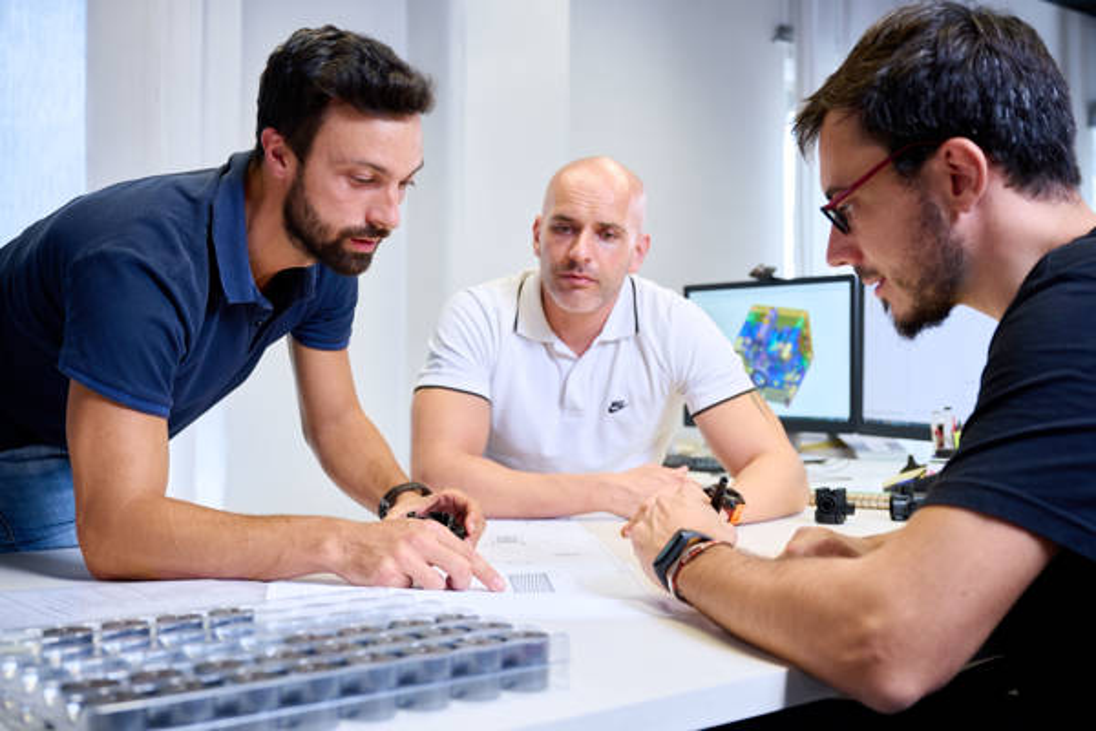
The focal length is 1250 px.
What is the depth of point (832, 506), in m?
1.661
